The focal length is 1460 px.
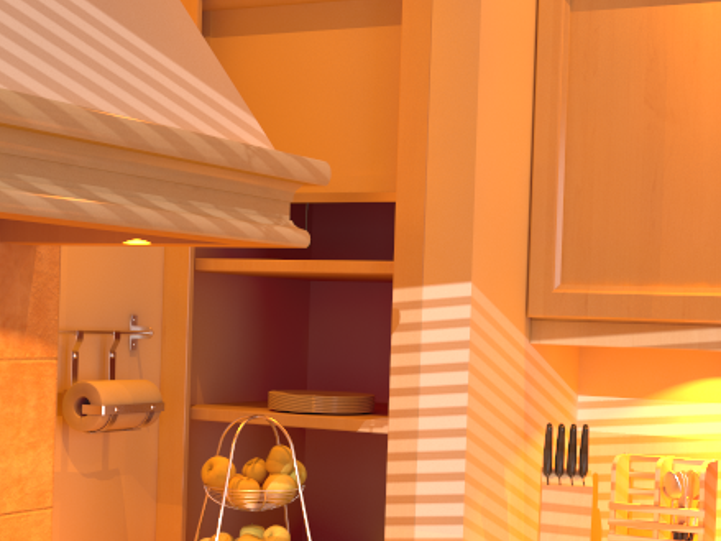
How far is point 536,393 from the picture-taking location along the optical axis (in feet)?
9.84

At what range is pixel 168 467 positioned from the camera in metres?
3.01

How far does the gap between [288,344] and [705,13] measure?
49.7 inches

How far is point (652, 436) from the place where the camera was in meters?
3.13

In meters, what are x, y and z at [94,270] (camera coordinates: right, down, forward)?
(-0.51, 0.00, 2.84)

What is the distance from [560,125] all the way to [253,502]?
3.17 ft

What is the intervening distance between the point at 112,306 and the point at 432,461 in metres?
0.71

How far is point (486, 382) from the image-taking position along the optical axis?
2.77 metres

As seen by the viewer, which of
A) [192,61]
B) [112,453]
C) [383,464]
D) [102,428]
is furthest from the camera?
[383,464]

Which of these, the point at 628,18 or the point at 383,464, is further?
the point at 383,464

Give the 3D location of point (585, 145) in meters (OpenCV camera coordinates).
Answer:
(0.45, -0.25, 2.90)

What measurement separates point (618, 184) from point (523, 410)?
0.49 meters

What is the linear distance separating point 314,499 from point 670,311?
3.71 ft

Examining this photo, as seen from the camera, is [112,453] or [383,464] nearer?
[112,453]

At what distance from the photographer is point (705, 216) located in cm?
278

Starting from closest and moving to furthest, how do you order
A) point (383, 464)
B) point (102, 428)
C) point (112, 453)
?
point (102, 428), point (112, 453), point (383, 464)

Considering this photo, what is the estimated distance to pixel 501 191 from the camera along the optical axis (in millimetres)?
2821

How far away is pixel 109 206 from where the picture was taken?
5.89 ft

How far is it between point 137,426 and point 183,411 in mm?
203

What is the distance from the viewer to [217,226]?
2.00 metres

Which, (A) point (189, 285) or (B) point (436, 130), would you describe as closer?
(B) point (436, 130)

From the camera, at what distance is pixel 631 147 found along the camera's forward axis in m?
2.86

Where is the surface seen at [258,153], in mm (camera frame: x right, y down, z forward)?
(-142, -162, 2050)
